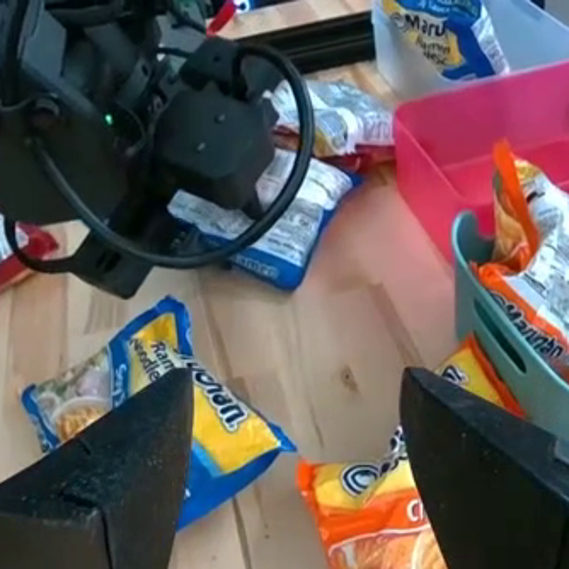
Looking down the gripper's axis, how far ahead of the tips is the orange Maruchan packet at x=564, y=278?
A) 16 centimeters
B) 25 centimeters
A
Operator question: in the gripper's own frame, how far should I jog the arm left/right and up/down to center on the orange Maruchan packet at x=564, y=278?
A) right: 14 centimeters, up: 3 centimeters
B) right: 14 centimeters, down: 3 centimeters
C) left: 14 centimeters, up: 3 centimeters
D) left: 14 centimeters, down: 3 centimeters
B
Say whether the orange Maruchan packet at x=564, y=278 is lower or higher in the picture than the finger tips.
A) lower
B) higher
B
